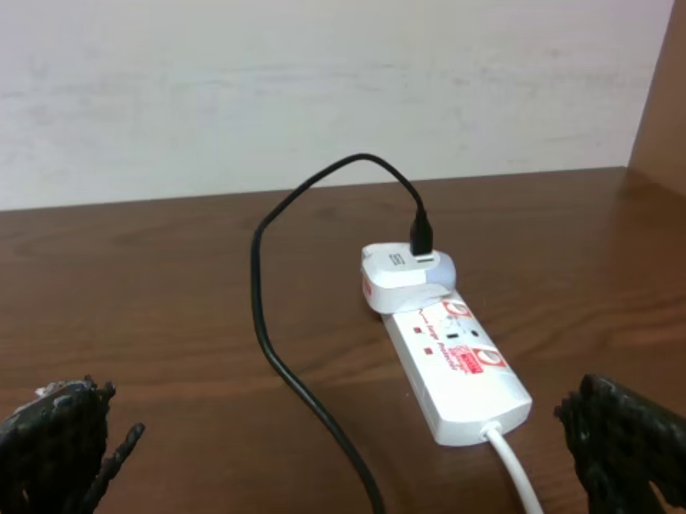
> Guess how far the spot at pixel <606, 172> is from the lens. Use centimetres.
roughly 67.6 centimeters
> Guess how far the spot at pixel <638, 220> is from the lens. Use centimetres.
roughly 54.1 centimeters
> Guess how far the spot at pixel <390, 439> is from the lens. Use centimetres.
roughly 28.3 centimeters
